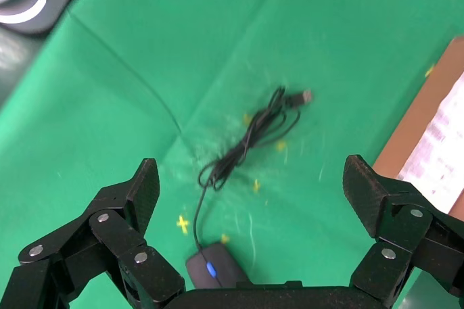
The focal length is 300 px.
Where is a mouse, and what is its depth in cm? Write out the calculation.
Location: (214, 270)
Opposite edges: (191, 278), (235, 260)
Apparent size = sqrt((235 - 191)^2 + (278 - 260)^2) = 48 px
True size ≈ 5.7 cm
Depth = focal length * true size / apparent size = 300 * 5.7 / 48 = 35.6 cm
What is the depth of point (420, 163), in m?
0.422
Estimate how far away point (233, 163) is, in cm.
33.5
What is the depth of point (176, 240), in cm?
34.9
